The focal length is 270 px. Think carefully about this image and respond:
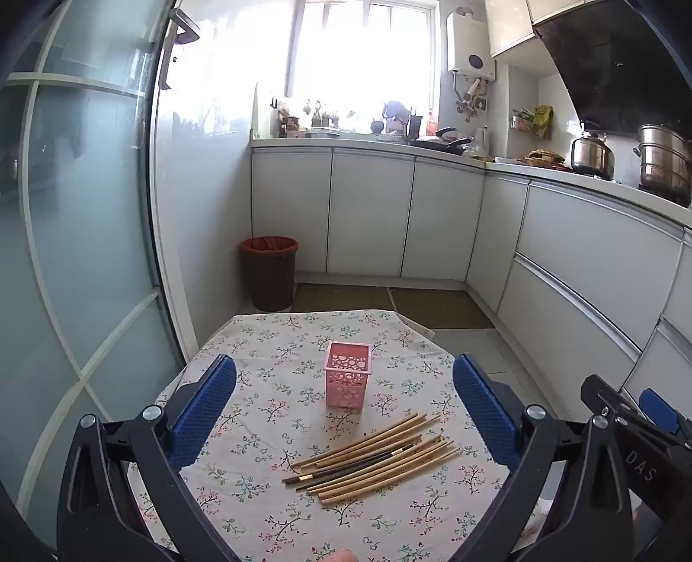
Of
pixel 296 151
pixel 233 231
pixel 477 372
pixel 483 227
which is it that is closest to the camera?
pixel 477 372

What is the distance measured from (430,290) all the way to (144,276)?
4.720ft

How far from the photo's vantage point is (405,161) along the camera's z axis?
1182 mm

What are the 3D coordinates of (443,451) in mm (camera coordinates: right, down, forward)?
(181, 314, 401)

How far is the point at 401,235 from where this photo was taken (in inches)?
53.48

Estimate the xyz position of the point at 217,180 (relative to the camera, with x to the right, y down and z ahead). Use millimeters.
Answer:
(-471, -377, 846)

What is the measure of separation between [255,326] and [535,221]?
1070 mm

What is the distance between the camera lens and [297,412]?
0.479 metres

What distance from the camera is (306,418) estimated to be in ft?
1.533

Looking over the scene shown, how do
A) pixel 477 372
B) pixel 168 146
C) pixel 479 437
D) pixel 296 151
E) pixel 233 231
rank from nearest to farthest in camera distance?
pixel 477 372 → pixel 168 146 → pixel 479 437 → pixel 233 231 → pixel 296 151

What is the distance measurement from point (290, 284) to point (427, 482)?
3.397ft

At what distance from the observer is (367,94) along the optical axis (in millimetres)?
1539

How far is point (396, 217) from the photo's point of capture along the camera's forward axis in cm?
131.2

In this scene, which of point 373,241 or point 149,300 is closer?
point 149,300

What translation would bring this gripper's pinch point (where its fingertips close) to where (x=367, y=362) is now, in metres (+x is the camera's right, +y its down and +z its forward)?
(0.040, 0.112, 0.341)

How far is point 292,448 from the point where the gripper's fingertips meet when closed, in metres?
0.387

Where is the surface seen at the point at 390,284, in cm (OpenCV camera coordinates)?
(25.4, 0.8, 150.5)

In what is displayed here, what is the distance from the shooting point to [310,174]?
1.206m

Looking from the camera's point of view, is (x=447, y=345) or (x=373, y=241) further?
(x=373, y=241)

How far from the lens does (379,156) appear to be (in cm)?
117.0

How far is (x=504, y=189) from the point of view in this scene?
3.427ft

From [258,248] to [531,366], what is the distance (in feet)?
4.385

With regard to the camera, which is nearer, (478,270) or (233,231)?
(233,231)

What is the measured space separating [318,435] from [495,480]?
1.141 ft

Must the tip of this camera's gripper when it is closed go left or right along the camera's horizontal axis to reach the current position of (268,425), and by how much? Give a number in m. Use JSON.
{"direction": "left", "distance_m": 0.147}

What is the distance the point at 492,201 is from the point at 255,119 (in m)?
1.246

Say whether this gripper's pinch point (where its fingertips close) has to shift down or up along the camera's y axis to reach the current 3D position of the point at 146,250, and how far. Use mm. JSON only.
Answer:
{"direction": "up", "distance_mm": 93}
